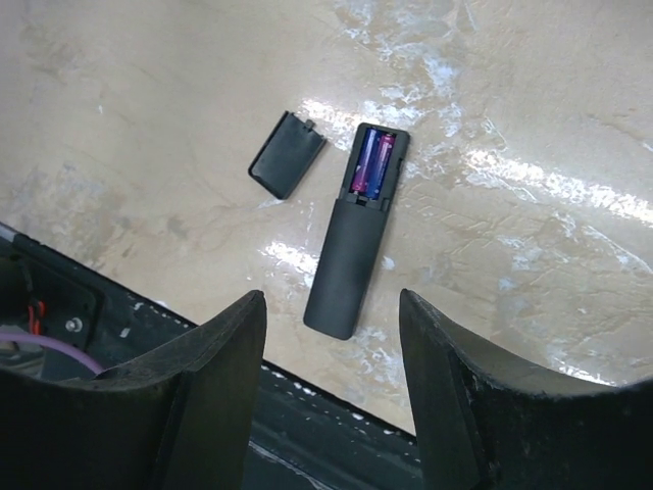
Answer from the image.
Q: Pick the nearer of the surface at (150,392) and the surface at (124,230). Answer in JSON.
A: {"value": "surface at (150,392)"}
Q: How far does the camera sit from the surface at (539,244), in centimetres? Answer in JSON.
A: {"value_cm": 25.1}
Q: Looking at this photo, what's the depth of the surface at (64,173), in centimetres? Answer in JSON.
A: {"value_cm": 37.8}
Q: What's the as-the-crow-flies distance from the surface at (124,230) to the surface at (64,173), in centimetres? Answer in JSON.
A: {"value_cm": 9.1}
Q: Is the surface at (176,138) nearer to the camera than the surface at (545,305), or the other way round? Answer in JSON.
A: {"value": "surface at (545,305)"}
